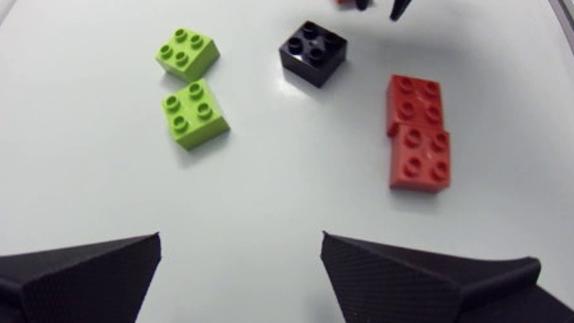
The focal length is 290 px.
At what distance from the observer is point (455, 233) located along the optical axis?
14.7cm

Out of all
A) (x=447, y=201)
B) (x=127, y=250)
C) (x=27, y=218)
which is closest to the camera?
(x=127, y=250)

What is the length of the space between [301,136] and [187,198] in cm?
7.8

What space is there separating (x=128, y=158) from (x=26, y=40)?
0.306 metres

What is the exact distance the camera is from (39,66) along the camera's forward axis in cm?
22.8

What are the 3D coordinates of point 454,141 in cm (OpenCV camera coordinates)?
(10.7, -1.2, 16.2)

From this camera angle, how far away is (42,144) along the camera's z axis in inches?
7.60

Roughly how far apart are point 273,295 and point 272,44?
162 mm

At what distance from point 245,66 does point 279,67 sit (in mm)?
24

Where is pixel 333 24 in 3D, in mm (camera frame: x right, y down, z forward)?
(37, -99, 195)

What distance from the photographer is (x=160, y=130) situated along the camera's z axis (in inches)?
7.18

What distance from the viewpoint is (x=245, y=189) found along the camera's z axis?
16.5 cm

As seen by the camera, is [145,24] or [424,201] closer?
[424,201]

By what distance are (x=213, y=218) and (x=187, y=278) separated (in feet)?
0.129

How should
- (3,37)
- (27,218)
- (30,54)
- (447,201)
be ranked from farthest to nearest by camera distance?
(3,37) > (30,54) > (27,218) > (447,201)

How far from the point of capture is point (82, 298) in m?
0.053

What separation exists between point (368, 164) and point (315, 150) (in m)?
0.032

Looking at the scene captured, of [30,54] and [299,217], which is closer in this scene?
[299,217]

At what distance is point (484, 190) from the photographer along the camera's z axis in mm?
152

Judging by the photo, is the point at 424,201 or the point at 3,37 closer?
the point at 424,201

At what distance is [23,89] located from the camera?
0.221 metres

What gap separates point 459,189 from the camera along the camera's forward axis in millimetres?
154

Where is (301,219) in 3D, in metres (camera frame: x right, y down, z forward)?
(0.008, 0.032, 0.158)
